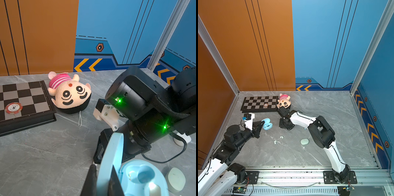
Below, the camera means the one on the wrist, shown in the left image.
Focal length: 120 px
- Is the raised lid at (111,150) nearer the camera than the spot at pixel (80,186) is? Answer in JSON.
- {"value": true}
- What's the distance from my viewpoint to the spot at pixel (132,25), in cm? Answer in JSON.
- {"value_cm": 66.1}
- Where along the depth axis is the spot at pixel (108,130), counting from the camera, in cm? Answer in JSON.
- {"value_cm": 25.5}
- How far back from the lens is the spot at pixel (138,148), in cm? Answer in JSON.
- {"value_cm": 22.8}
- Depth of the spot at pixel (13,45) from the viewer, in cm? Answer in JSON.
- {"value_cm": 47.3}
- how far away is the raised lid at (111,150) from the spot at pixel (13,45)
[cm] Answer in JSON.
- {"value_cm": 54.5}
